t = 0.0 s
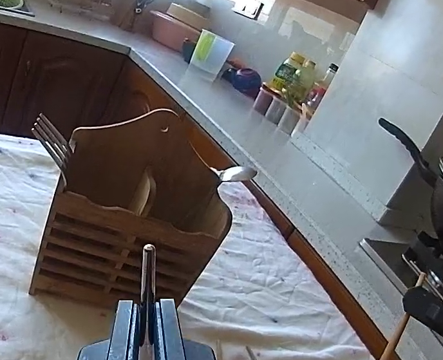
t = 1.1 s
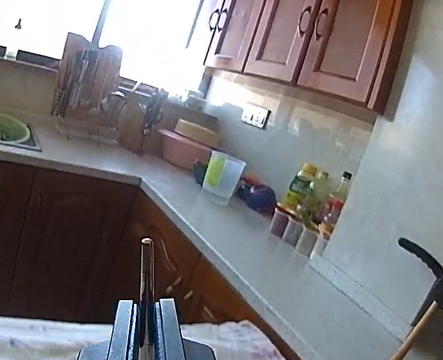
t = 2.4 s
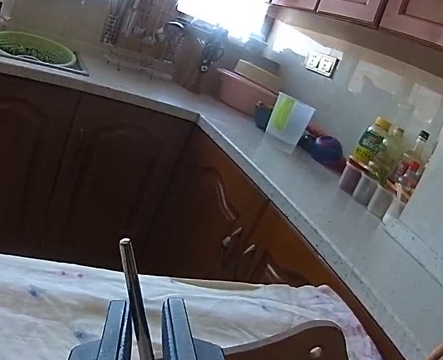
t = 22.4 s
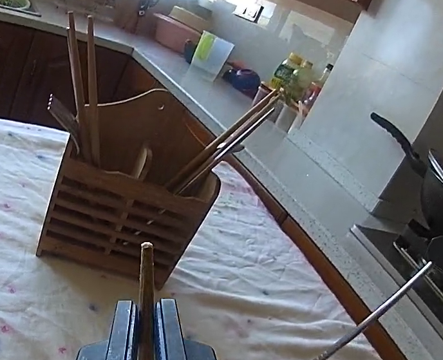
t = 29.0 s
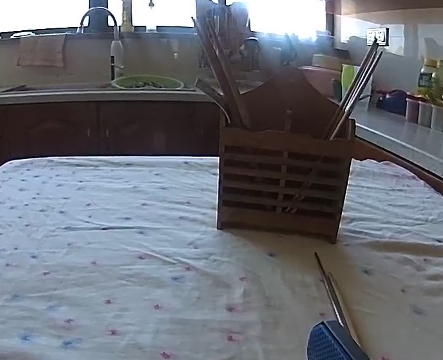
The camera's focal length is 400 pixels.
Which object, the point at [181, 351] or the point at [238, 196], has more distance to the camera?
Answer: The point at [238, 196]
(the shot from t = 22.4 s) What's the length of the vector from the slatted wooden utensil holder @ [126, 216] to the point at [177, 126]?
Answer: 0.106 metres
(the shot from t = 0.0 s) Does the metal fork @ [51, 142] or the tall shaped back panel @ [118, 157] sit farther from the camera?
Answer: The tall shaped back panel
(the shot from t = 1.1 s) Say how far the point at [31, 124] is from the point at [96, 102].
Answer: 0.295 metres
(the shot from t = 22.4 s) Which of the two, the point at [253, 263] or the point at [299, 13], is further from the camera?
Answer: The point at [299, 13]
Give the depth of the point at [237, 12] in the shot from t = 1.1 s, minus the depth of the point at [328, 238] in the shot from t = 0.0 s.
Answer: 0.909 metres
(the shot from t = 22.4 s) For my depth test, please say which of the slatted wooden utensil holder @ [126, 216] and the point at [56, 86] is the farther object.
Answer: The point at [56, 86]
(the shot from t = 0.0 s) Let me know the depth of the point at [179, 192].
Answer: 0.368 metres
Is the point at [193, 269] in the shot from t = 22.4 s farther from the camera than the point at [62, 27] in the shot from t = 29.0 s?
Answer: Nope
